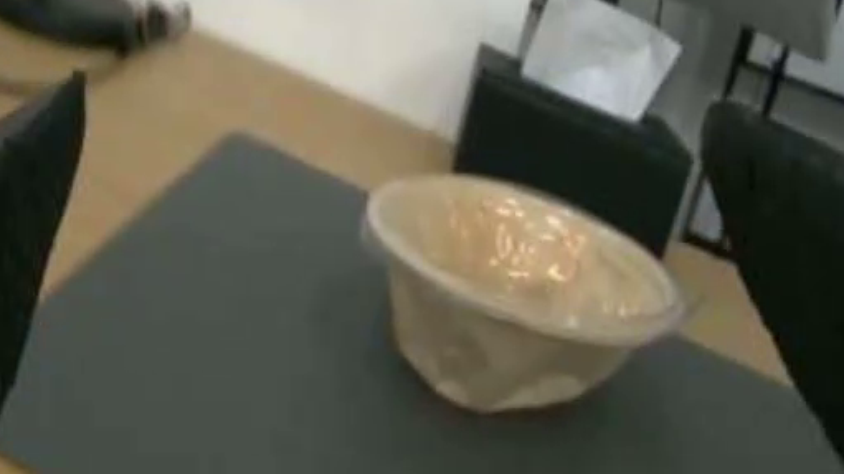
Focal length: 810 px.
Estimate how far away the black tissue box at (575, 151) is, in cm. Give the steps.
True size: about 19.9 cm
Edges: (466, 106), (683, 196)
Size in pixels = sqrt((683 - 466)^2 + (196 - 106)^2) = 235 px
Depth = focal length * true size / size in pixels = 810 * 19.9 / 235 = 68.6 cm
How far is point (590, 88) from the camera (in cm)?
75.7
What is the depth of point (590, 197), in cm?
72.0
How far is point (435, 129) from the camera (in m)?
0.898
